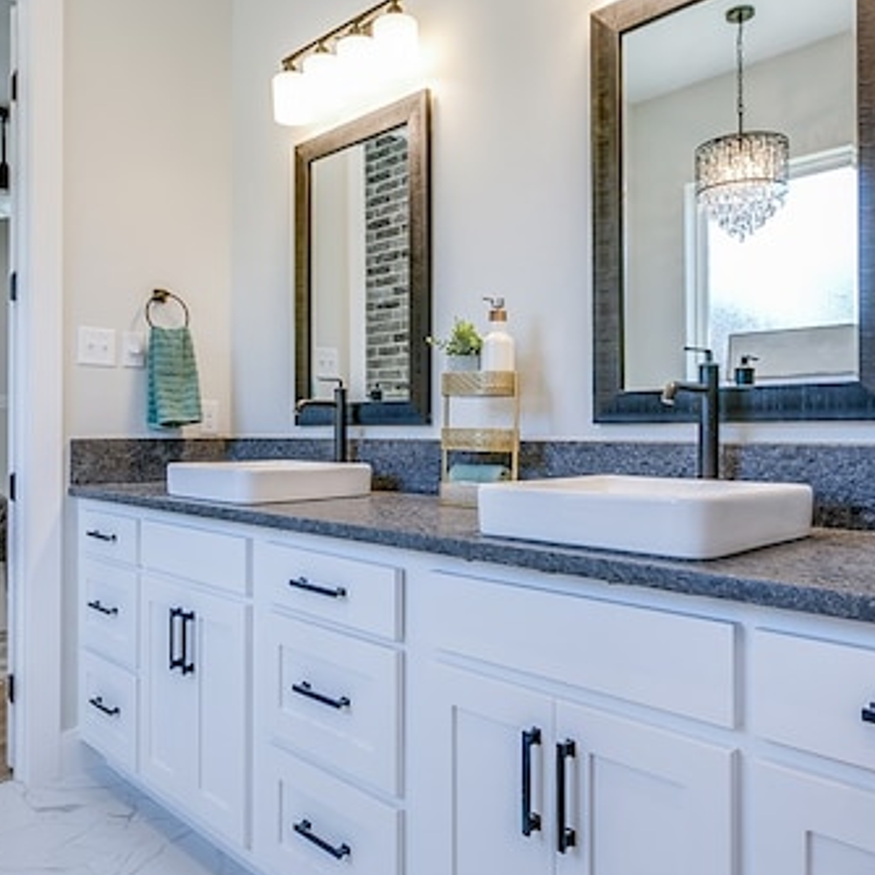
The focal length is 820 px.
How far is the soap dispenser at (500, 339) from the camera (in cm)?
178.8
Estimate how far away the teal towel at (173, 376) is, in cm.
249.8
